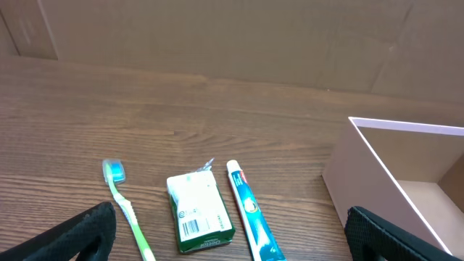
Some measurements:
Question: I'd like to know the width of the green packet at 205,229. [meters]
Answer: Around 0.053 m

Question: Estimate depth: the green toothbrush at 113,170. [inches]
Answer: Around 11.9 in

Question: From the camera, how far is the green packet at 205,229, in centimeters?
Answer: Around 23.0 cm

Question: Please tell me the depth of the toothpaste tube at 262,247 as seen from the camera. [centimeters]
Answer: Around 23.8 cm

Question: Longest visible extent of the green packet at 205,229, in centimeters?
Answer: Around 8.7 cm

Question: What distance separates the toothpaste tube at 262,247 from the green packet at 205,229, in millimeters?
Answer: Around 61 mm

